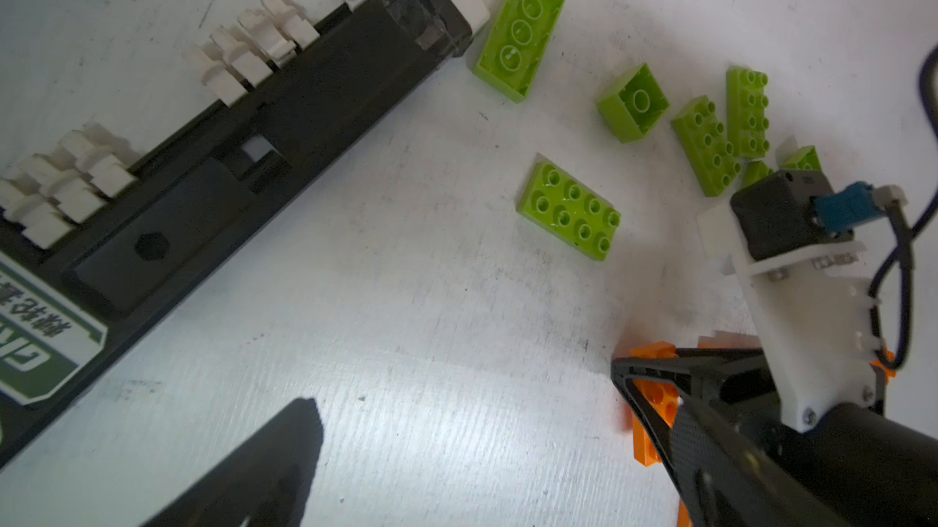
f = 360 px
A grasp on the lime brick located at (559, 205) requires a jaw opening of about 3 cm.
